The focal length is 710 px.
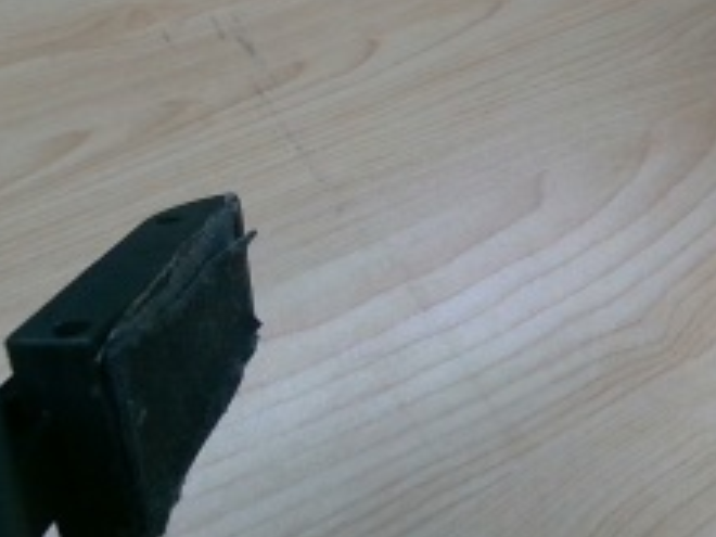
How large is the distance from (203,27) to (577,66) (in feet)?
0.51

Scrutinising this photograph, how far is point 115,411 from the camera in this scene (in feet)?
0.25

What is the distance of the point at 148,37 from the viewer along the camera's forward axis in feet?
0.98

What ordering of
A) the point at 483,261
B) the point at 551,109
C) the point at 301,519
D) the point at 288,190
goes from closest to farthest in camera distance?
the point at 301,519 → the point at 483,261 → the point at 288,190 → the point at 551,109

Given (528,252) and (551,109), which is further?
(551,109)

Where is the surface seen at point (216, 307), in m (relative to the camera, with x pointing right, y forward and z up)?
(-0.018, 0.098, -0.005)

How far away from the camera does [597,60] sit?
28.8cm

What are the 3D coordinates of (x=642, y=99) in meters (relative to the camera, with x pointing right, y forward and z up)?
(0.116, 0.273, 0.069)

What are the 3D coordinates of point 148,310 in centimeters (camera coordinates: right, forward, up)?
(-2.2, 8.1, -0.5)

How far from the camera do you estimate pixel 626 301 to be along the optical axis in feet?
0.71

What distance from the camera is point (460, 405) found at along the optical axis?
0.20m

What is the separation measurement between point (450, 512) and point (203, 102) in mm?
177

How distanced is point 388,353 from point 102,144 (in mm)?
131

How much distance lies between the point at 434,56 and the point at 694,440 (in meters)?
0.18

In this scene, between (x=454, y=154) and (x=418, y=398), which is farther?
(x=454, y=154)

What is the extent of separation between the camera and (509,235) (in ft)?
0.77

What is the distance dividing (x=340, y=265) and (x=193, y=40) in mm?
130

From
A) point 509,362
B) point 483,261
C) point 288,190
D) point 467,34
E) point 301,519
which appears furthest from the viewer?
point 467,34

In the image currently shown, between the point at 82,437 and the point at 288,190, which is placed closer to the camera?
the point at 82,437

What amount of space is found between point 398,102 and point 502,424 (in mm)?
137

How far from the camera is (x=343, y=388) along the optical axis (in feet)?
0.67

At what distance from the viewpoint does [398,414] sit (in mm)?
198

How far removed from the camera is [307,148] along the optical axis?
0.856ft
